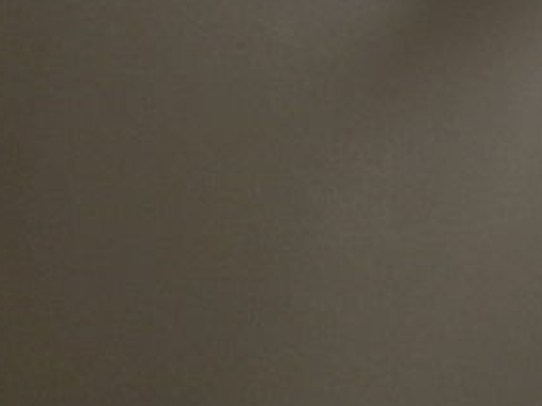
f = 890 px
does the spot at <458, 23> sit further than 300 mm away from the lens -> Yep.
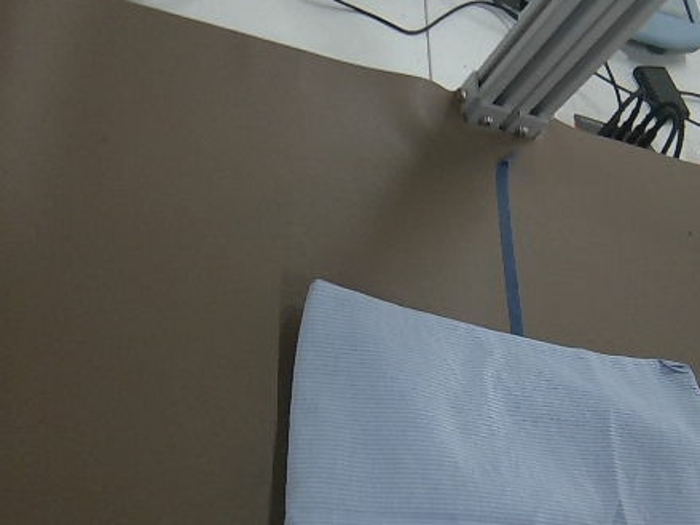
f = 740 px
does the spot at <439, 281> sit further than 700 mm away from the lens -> Nope.
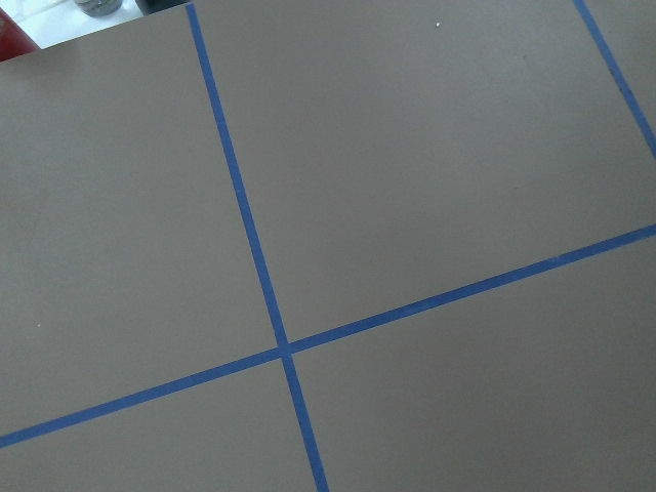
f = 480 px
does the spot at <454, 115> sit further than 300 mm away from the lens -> Yep.
